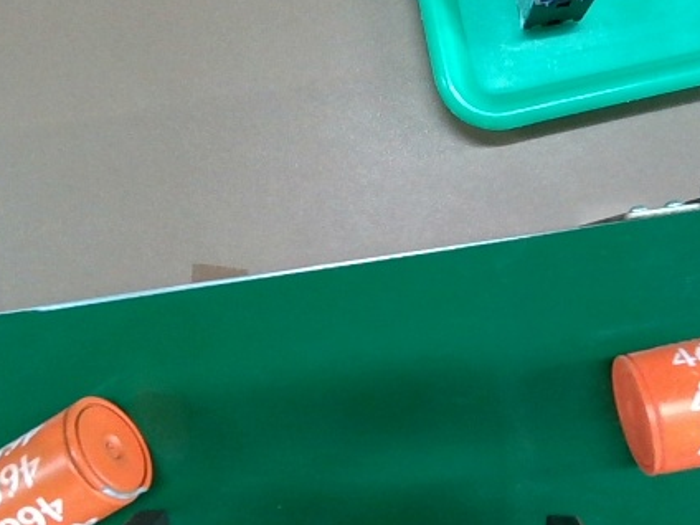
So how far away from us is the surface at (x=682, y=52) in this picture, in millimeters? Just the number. 312
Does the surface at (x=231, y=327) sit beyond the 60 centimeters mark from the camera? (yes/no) no
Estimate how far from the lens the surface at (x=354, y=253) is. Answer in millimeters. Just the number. 333
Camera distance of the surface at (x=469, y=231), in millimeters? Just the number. 326
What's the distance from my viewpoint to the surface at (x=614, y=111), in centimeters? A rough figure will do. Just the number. 32
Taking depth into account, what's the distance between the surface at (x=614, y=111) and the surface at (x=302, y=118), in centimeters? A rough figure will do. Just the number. 16
